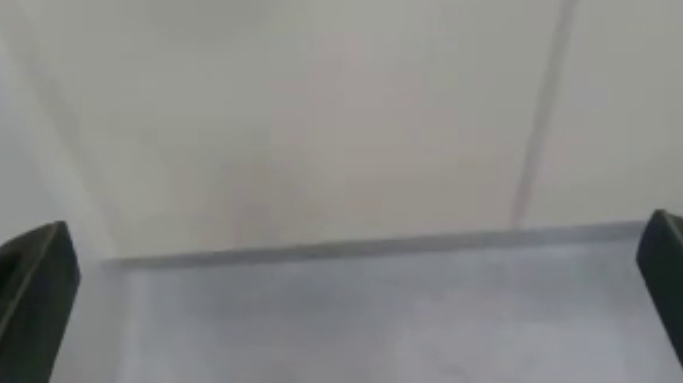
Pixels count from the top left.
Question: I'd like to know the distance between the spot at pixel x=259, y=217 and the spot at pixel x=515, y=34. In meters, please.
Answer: ~0.278 m

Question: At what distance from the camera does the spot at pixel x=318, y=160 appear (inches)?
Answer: ~26.1 in

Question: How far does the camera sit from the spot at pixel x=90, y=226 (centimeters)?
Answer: ~69.5 cm

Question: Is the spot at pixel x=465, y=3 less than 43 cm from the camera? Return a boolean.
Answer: false

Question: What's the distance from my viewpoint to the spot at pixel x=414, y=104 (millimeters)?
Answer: ~621 mm

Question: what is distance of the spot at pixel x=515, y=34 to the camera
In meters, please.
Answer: ~0.575 m

